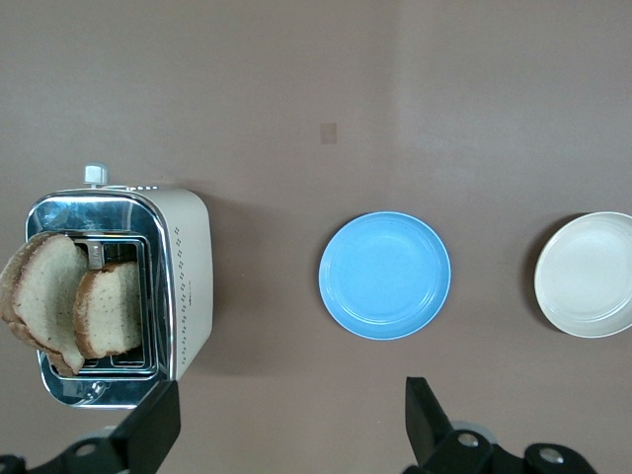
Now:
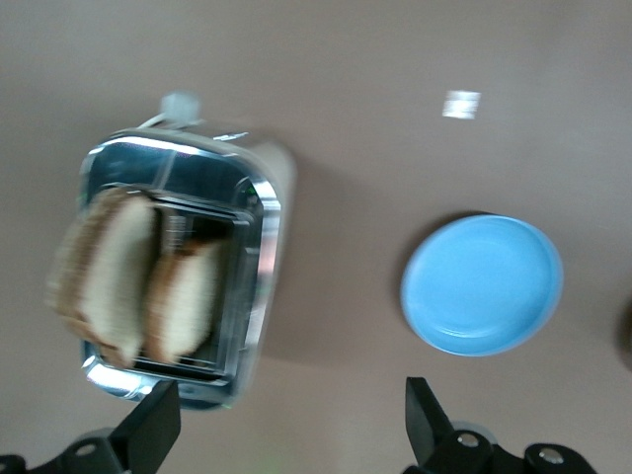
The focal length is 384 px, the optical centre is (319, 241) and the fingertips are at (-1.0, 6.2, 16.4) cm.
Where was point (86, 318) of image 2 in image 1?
[24, 321]
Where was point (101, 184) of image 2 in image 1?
[36, 233]
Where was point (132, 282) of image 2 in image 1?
[66, 301]
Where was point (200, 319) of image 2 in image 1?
[124, 323]
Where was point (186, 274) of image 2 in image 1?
[102, 284]
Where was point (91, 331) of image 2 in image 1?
[30, 333]
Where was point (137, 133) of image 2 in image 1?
[59, 193]
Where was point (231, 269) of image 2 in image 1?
[143, 282]
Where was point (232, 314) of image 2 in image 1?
[151, 318]
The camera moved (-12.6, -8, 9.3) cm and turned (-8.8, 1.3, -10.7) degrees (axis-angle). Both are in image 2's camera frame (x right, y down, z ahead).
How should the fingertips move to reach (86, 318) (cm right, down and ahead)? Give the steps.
Same point in image 1: (24, 321)
Lens distortion: small
Corrected for the turn = (24, 321) rotated by (8.8, -1.3, 10.7) degrees = (8, 205)
Disparity in y = 205 - 318 = -113 px
Pixels from centre = 205 - 241 = -36 px
Depth = (focal length × move down - pixels from centre × move ahead) / disparity = (384 × (-8) - (-36) × 9.3) / (-113) = (-3072 - (-334.8)) / (-113) = -2737.2 / (-113) = 24.2 cm
Right of the camera = (x - centre x) × depth / focal length = (86 - 319) × 24.2 / 384 = -14.7 cm
Down from the camera = (y - centre y) × depth / focal length = (318 - 241) × 24.2 / 384 = 4.9 cm
From the fingertips = (right, down, depth) - fingertips = (-14.7, 4.9, 24.2) - (-1.0, 6.2, 16.4) = (-13.7, -1.3, 7.8) cm
Would closing now pinch that exact spot? no
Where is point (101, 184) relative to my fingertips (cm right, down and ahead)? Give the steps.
Same point in image 1: (36, 233)
Lens distortion: small
Corrected for the turn = (36, 233) rotated by (8.8, -1.3, 10.7) degrees = (27, 117)
Disparity in x = 27 - 101 = -74 px
Pixels from centre = 27 - 319 = -292 px
Depth = (focal length × move right - pixels from centre × move ahead) / disparity = (384 × (-12.6) - (-292) × 9.3) / (-74) = (-4838.4 - (-2715.6)) / (-74) = -2122.8 / (-74) = 28.7 cm
Right of the camera ≈ -16.5 cm
Down from the camera ≈ -4.3 cm
From the fingertips = (right, down, depth) - fingertips = (-16.5, -4.3, 28.7) - (-1.0, 6.2, 16.4) = (-15.5, -10.5, 12.3) cm
Would closing now pinch that exact spot? no
